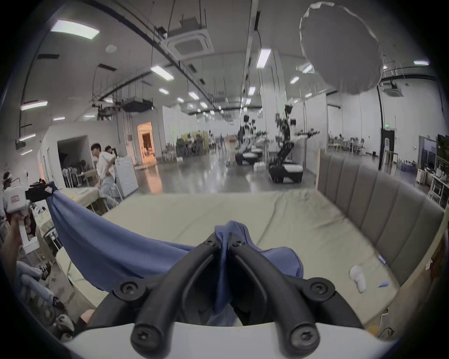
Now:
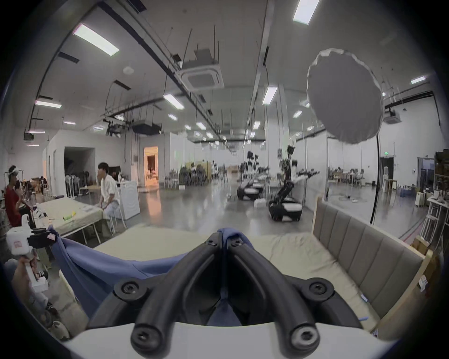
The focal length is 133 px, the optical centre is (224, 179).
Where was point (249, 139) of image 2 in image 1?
[245, 107]
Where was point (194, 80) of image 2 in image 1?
[182, 47]
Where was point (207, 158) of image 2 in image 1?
[203, 128]
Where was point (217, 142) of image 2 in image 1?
[212, 112]
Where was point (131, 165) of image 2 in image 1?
[126, 145]
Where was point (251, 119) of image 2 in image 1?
[246, 86]
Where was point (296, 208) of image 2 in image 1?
[297, 169]
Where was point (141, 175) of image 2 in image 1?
[137, 153]
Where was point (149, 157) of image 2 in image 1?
[143, 135]
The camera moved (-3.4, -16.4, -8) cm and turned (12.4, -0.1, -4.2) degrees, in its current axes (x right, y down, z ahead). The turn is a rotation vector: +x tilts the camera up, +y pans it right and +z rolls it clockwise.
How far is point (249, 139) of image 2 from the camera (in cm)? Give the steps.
Match in image 1: (245, 107)
Lens distortion: too large to triangulate
Depth by eye ≈ 793.6 cm
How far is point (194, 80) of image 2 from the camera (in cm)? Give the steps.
Match in image 1: (182, 47)
Lens distortion: too large to triangulate
Depth by eye ≈ 266.3 cm
